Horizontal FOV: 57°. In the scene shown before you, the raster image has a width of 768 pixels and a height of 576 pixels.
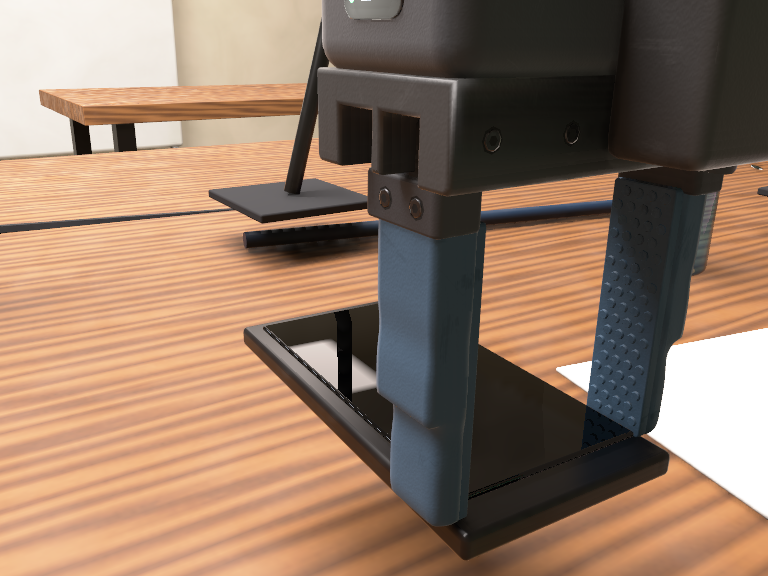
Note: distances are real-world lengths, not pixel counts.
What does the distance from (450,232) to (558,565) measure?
0.186 metres

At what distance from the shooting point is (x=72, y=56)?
339.8 centimetres

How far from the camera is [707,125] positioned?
0.125m

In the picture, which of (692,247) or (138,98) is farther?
(138,98)

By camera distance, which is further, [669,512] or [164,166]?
[164,166]

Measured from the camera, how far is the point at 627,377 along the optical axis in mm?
209

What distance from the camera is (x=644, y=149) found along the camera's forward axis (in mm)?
134

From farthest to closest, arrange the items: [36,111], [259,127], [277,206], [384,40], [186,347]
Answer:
[259,127], [36,111], [277,206], [186,347], [384,40]

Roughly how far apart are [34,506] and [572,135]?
277 mm

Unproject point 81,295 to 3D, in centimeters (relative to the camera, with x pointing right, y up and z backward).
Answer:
(-23.2, -0.6, -54.1)

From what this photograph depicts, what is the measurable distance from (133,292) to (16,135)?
3293 millimetres

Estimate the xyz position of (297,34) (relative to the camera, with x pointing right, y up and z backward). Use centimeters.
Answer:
(-51.5, 150.8, -420.4)

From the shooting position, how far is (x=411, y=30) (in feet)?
0.402

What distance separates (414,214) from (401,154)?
0.040ft

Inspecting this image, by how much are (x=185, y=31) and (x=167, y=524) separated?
396.8 centimetres

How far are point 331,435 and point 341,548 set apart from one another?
0.084 m

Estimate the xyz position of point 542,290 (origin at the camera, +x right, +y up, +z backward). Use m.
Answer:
(0.128, -0.002, -0.571)

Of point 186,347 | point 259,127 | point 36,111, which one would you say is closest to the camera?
point 186,347

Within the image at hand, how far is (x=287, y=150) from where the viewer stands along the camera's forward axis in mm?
1224

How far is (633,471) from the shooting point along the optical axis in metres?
0.196

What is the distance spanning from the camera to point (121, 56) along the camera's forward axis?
352.2 centimetres

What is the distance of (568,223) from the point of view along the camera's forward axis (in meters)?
0.779

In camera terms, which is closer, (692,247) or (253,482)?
(692,247)
